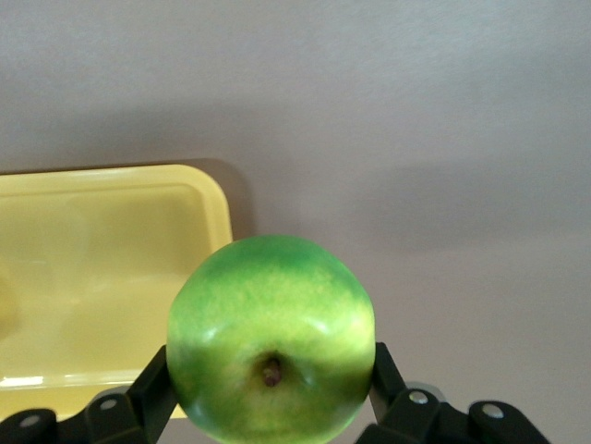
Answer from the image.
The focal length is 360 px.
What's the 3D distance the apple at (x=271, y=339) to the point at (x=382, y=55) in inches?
Approximately 9.3 in.
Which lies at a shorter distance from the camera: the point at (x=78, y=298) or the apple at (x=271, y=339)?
The apple at (x=271, y=339), it seems.
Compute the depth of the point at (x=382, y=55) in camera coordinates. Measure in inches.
Looks like 10.6 in.
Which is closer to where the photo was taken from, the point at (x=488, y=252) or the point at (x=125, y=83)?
the point at (x=125, y=83)
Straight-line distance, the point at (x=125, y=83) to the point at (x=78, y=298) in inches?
Somewhere around 8.0 in.
